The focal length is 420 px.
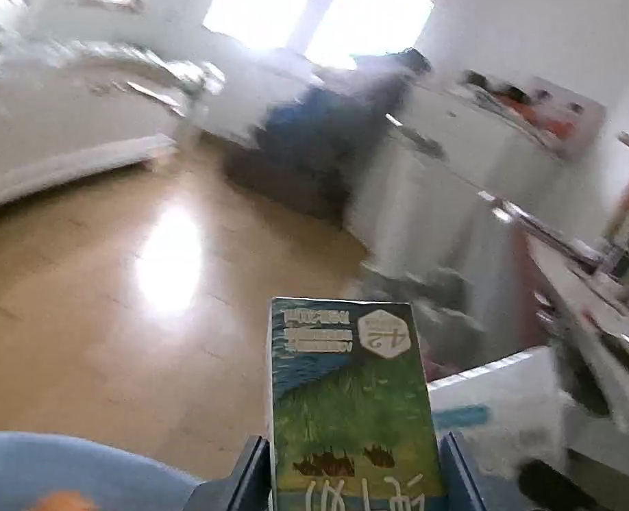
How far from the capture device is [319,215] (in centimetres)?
280.6

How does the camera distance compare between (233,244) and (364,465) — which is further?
(233,244)

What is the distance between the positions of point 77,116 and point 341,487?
1.920 m

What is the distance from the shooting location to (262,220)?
7.975ft

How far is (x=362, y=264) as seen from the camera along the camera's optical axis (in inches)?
94.81

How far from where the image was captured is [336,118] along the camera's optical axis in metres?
2.575

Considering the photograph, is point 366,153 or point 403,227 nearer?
point 403,227

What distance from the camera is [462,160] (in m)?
2.169

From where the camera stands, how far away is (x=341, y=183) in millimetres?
2884

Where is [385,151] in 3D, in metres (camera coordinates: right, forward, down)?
(0.435, 2.621, -0.678)

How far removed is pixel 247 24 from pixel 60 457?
379.5 cm

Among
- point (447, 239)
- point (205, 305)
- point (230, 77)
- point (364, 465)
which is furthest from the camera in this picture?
point (230, 77)

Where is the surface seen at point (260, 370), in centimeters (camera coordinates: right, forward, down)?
(-17.5, 128.2, 35.5)

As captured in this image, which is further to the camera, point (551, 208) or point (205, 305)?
point (551, 208)

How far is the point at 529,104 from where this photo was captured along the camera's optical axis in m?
2.326

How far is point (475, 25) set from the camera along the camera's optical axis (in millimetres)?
2636

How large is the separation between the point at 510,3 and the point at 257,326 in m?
2.843

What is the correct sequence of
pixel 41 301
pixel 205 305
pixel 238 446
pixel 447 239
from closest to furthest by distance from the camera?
pixel 238 446 < pixel 41 301 < pixel 205 305 < pixel 447 239

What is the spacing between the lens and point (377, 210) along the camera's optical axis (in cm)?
262.7

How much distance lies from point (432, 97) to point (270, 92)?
1489 millimetres

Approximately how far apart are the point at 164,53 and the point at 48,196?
222.4cm

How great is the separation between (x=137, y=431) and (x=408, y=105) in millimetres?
2291

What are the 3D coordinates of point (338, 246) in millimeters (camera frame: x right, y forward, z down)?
(144, 2537, -56)
